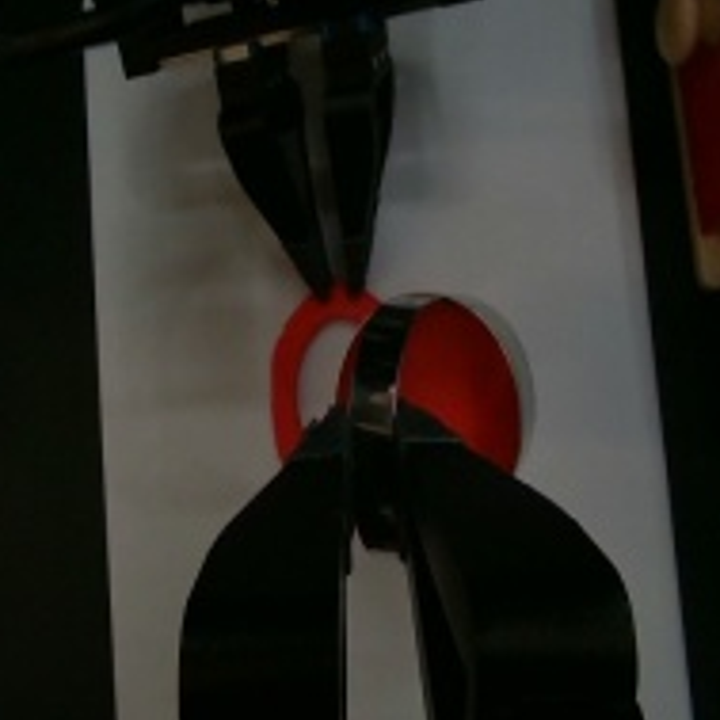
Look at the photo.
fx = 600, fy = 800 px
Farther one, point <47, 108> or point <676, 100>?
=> Point <47, 108>.
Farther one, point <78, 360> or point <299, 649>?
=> Point <78, 360>.
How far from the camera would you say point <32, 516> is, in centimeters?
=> 31.2 cm.
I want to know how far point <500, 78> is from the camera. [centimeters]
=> 29.9 cm.
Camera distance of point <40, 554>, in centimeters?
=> 31.0 cm.
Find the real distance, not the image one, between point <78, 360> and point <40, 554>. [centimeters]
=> 8.0 cm.
